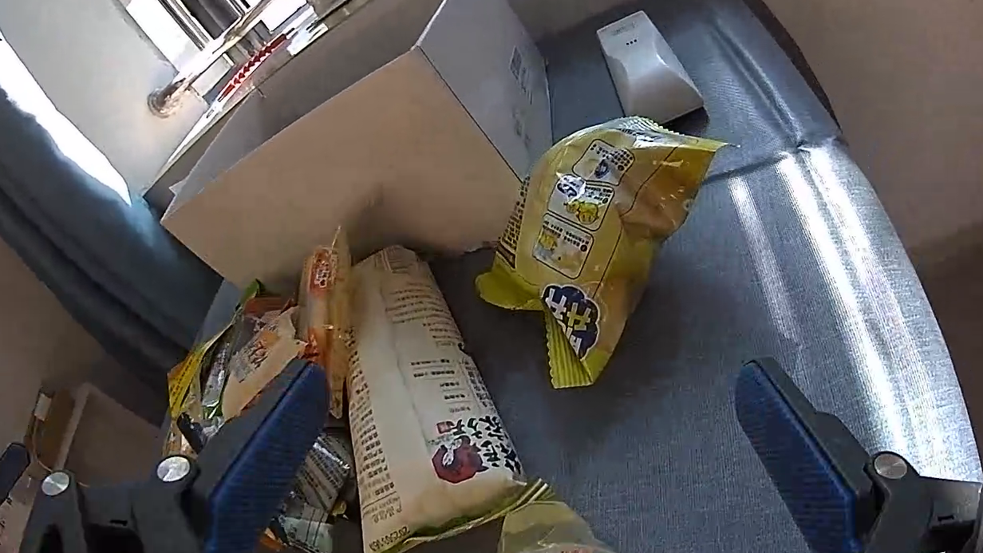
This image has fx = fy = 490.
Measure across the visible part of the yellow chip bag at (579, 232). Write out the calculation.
True span: about 6.0 cm
Edge pixels: (518, 200), (649, 270)
Apparent span = sqrt((649 - 518)^2 + (270 - 200)^2) = 149 px
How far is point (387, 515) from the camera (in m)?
0.148
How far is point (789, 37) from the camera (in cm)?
40.3
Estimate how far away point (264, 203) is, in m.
0.273
